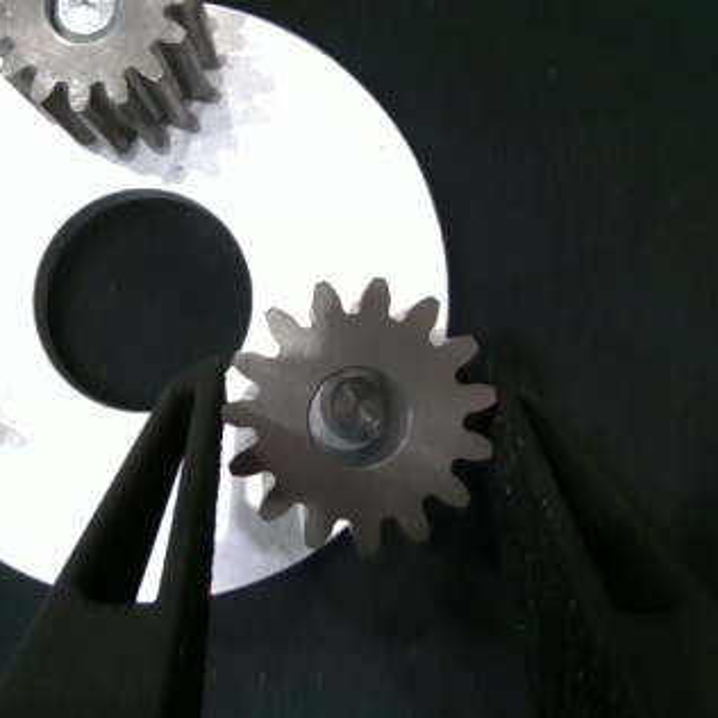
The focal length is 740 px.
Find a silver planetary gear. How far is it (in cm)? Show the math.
Pixel: (110, 60)
Endpoints: (3, 76), (205, 76)
Size in pixels = 205 - 3 = 202 px
True size ≈ 3.9 cm
Depth = focal length * true size / size in pixels = 740 * 3.9 / 202 = 14.3 cm
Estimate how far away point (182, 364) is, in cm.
17.2
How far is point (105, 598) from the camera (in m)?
0.083
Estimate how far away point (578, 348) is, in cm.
16.9
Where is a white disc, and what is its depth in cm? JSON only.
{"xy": [296, 167], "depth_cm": 16.3}
